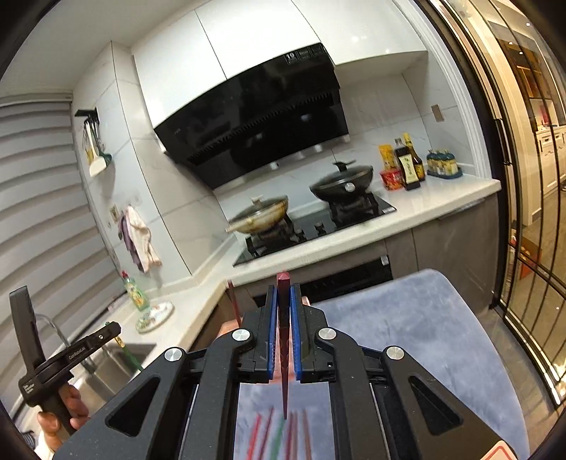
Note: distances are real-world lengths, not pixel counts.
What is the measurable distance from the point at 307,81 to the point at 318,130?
32.6 centimetres

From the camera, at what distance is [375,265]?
2.634 ft

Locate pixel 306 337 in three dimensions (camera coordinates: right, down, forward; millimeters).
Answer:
(8, 36, 75)

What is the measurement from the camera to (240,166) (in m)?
1.198

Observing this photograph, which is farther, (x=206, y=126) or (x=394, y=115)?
(x=394, y=115)

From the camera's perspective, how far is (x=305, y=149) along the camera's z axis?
3.794 ft

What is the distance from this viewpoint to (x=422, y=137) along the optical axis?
1.083 meters

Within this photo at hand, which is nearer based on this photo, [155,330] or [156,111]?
[155,330]

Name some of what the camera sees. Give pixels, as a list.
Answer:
- glass door (531, 212)
- dark red chopstick (284, 340)

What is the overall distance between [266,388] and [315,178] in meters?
1.137

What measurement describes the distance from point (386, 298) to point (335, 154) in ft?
3.178

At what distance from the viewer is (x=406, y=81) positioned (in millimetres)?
955

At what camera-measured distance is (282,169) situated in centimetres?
127.7

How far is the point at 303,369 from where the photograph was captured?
60 millimetres

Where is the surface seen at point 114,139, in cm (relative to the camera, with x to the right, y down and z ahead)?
(-81.1, -47.2, 73.3)

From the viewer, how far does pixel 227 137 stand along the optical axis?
1.013 metres

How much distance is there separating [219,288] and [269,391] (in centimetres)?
54.7

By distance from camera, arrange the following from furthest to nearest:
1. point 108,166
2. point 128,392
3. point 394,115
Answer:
point 394,115, point 108,166, point 128,392
